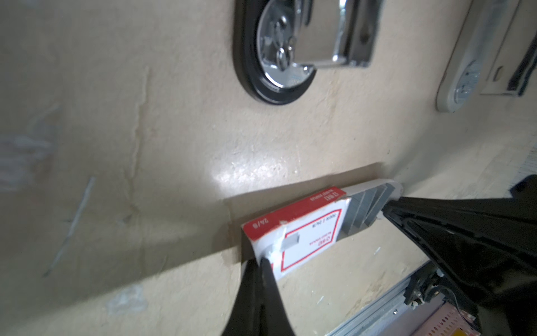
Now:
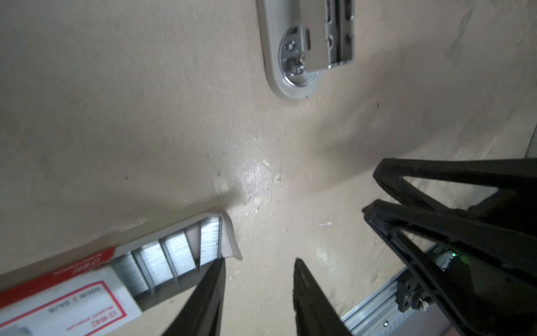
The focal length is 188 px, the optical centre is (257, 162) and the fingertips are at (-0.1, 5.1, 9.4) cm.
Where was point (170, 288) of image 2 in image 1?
[354, 228]
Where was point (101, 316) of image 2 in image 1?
[323, 238]
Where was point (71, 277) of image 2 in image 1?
[329, 202]
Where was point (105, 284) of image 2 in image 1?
[340, 212]
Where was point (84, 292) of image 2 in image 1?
[329, 216]
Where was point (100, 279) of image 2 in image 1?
[341, 208]
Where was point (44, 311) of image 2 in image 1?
[311, 225]
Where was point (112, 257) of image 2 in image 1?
[346, 194]
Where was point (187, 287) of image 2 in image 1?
[362, 230]
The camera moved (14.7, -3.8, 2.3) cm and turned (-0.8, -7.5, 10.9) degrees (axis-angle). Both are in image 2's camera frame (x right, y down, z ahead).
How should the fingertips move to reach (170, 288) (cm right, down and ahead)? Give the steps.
Match in image 1: (354, 228)
Lens distortion: small
Corrected for the turn = (354, 228) rotated by (0.8, 7.5, -10.9) degrees = (399, 207)
Shift in x = 399 - 170 = 229 px
Pixels from centre = 399 - 257 = 142 px
Depth = (focal length × move right - pixels from centre × move ahead) / shift = (188 × 14.7 - 142 × 2.3) / 229 = (2763.6 - 326.6) / 229 = 2437 / 229 = 10.6 cm
Right of the camera ≈ -4.9 cm
Down from the camera ≈ 6.7 cm
From the fingertips = (right, down, depth) - fingertips = (-4.9, 6.7, 10.6) - (-0.1, 5.1, 9.4) = (-4.8, 1.6, 1.2) cm
Between the fingers? no
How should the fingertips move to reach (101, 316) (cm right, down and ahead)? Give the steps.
Match in image 1: (323, 238)
Lens distortion: small
Corrected for the turn = (323, 238) rotated by (0.8, 7.5, -10.9) degrees = (366, 223)
Shift in x = 366 - 101 = 265 px
Pixels from centre = 366 - 257 = 109 px
Depth = (focal length × move right - pixels from centre × move ahead) / shift = (188 × 14.7 - 109 × 2.3) / 265 = (2763.6 - 250.7) / 265 = 2512.9 / 265 = 9.5 cm
Right of the camera ≈ -7.9 cm
Down from the camera ≈ 7.3 cm
From the fingertips = (right, down, depth) - fingertips = (-7.9, 7.3, 9.5) - (-0.1, 5.1, 9.4) = (-7.8, 2.2, 0.1) cm
Between the fingers? no
